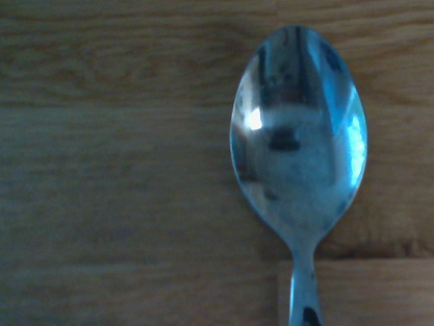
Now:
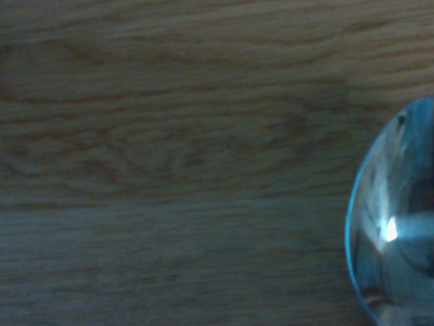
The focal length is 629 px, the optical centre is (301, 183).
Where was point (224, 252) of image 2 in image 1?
[170, 149]
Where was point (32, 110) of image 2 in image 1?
[15, 27]
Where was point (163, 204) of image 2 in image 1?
[122, 108]
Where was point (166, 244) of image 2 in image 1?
[123, 140]
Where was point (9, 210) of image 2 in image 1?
out of view
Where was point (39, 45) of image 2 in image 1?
out of view
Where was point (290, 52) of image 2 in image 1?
out of view
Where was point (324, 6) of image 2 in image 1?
out of view
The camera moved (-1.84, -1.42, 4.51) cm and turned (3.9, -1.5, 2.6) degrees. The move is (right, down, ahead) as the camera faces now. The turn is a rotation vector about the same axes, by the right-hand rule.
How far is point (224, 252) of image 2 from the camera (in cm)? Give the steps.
Match in image 1: (170, 149)
Lens distortion: small
With the camera's turn undone = (170, 149) rotated by (-3.9, 1.5, -2.6) degrees = (187, 197)
Parallax in y = 197 - 252 = -55 px
Pixels from centre = 197 - 183 = 14 px
Depth = (focal length · move down - pixels from centre · move ahead) / parallax = (629 · (-1.42) - 14 · 4.51) / (-55) = (-893.18 - 63.14) / (-55) = -956.32 / (-55) = 17.4 cm
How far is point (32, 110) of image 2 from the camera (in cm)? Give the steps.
Match in image 1: (15, 27)
Lens distortion: too large to triangulate
Depth by eye ≈ 19.0 cm
